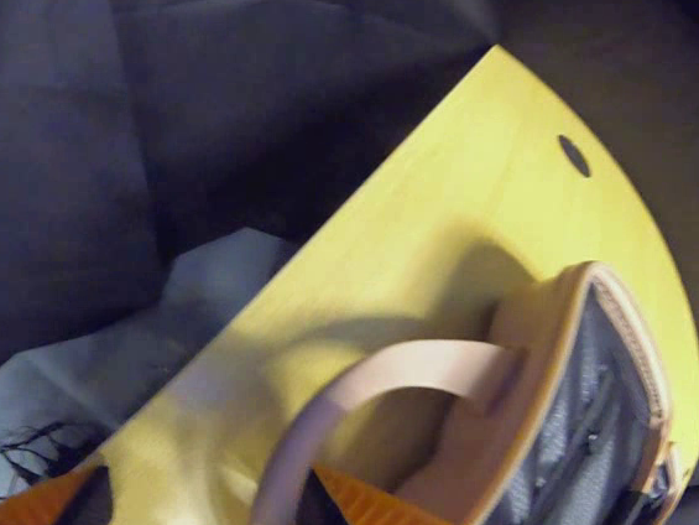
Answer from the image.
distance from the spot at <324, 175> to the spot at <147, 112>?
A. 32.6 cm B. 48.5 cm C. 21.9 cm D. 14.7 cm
A. 32.6 cm

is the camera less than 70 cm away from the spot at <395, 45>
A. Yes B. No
A. Yes

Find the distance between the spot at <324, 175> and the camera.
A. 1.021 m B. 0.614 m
B. 0.614 m

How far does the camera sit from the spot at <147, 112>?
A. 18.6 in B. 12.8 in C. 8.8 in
B. 12.8 in

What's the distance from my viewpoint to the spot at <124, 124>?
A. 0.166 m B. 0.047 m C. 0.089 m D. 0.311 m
D. 0.311 m

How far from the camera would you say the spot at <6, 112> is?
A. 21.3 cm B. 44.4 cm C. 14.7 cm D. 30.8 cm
A. 21.3 cm

